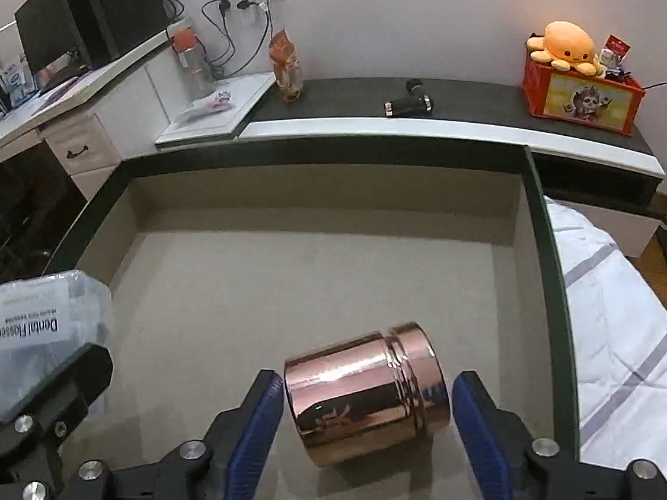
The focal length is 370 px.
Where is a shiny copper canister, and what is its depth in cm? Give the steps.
Pixel: (370, 393)
Edge pixels: (293, 415), (441, 372)
Apparent span = √((441 − 293)² + (415 − 372)²) = 154 px
True span ≈ 5.2 cm
Distance from the camera = focal length × true span ÷ apparent span = 370 × 5.2 ÷ 154 = 12.5 cm
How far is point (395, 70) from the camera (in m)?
1.02
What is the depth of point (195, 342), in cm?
18.8
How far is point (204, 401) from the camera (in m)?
0.17
